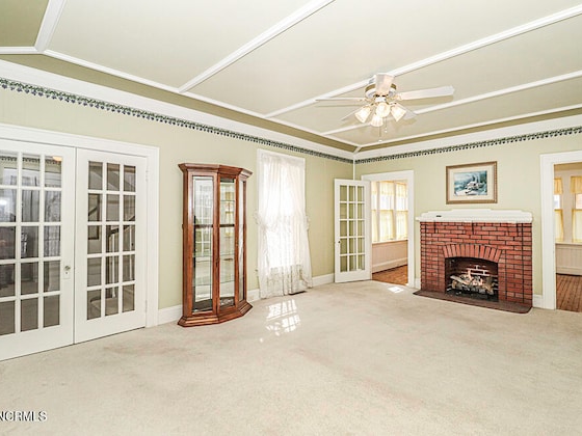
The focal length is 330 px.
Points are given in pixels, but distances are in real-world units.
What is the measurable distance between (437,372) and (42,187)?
4.05 m

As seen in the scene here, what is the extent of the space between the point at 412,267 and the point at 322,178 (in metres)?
2.41

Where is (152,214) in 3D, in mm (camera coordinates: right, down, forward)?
(-1674, -43, 3908)

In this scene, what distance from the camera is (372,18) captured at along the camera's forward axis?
2362mm

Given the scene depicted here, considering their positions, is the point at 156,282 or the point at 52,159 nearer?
the point at 52,159

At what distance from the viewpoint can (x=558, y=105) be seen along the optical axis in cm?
413

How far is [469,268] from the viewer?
5729 mm

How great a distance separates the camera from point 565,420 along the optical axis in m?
2.18

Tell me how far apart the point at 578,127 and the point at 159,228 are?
583 centimetres

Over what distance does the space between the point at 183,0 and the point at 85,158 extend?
2084mm

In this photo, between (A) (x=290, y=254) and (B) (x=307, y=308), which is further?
(A) (x=290, y=254)

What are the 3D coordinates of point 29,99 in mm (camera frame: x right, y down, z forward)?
(-2509, -1141, 3096)

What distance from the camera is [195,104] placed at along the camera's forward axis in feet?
13.4

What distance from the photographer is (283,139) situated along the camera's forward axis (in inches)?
218

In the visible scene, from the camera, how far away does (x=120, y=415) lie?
2.18m

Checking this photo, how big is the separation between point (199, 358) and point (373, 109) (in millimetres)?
3347

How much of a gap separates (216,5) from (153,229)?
2.60 metres

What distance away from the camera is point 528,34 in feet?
8.45

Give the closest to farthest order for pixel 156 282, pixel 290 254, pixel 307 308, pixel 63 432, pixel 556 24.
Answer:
1. pixel 63 432
2. pixel 556 24
3. pixel 156 282
4. pixel 307 308
5. pixel 290 254

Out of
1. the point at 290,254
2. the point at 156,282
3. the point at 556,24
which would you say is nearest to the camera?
the point at 556,24

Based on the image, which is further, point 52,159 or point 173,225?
point 173,225

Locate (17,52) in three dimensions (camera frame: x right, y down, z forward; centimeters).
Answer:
(-232, -140, 273)

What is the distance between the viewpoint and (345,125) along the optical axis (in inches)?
195
